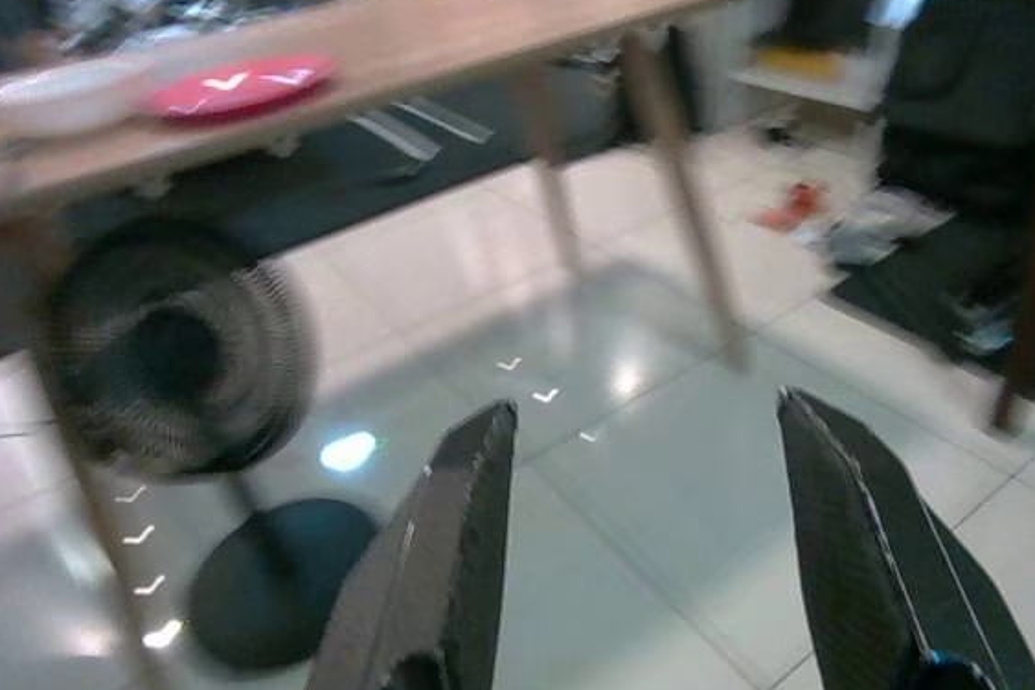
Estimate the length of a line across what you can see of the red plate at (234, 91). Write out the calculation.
Actual size ≈ 18.9 cm
Opposite edges: (152, 110), (331, 69)
Size in the image = √((331 - 152)² + (110 - 69)²) = 184 px
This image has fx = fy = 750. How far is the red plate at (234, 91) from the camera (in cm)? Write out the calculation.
Depth = focal length × actual size / size in the image = 750 × 18.9 / 184 = 77.0 cm
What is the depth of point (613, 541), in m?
1.087
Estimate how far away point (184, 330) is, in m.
0.839
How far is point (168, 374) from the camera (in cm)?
82.6
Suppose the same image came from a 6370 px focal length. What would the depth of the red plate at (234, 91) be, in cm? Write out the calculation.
Depth = focal length × actual size / size in the image = 6370 × 18.9 / 184 = 654.3 cm
